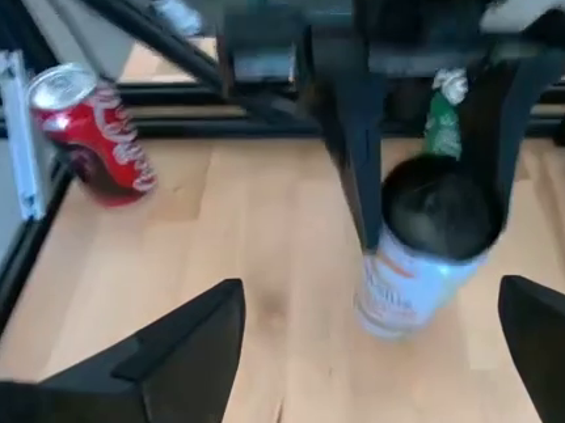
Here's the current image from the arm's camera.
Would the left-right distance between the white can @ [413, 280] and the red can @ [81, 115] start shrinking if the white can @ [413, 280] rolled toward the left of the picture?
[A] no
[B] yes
[B] yes

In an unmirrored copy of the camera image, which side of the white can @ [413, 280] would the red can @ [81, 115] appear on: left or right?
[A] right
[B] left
[B] left

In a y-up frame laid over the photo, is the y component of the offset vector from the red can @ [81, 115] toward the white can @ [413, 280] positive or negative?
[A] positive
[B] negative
[B] negative

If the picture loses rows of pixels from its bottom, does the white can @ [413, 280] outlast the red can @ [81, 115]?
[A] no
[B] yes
[A] no

